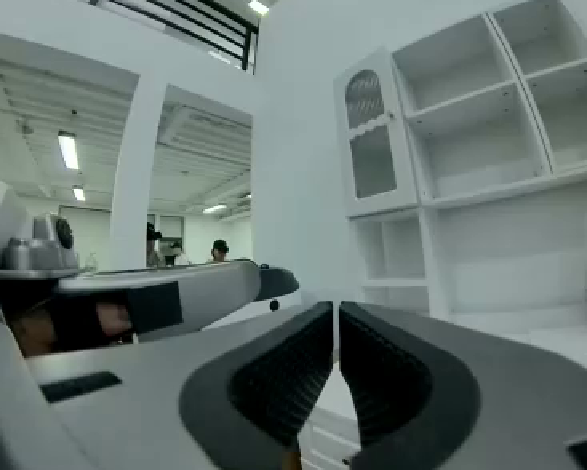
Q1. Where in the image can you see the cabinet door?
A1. (371, 136)

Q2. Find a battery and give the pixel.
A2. no battery in this image

